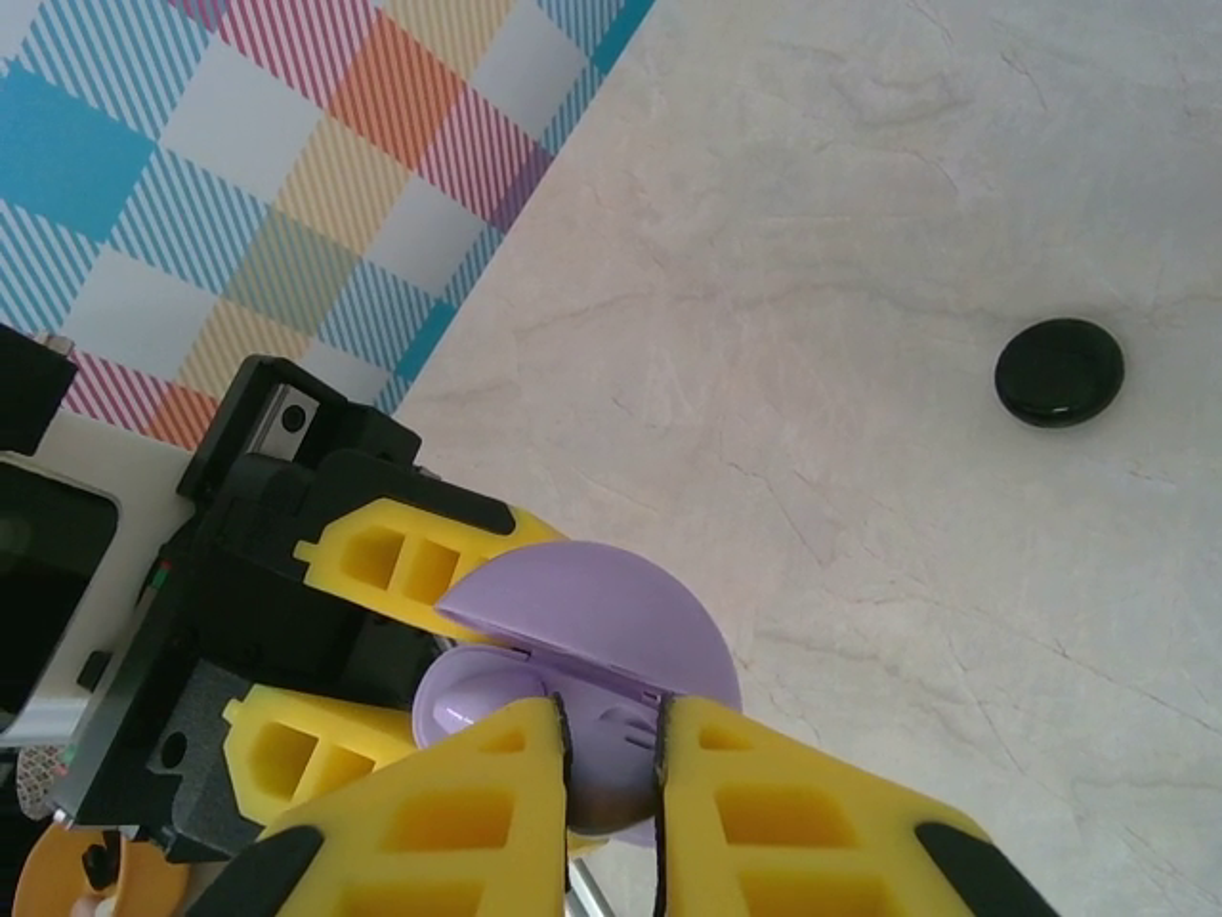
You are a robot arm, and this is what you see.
Suppose the frame gets spun around a half turn. Would the lid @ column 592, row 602 then be to the left or right of the black round disc?
[a] right
[b] left
Answer: a
If this photo were flipped horizontally, which side would the black round disc be on, left or right?
[a] right
[b] left
Answer: b
Suppose the gripper picks items starting from the bottom of the frame and working up. Which of the black round disc or the lid does it pick first?
[a] the black round disc
[b] the lid
Answer: b
Dragging both straight at the camera, does the lid reach it after the black round disc?
[a] no
[b] yes
Answer: a
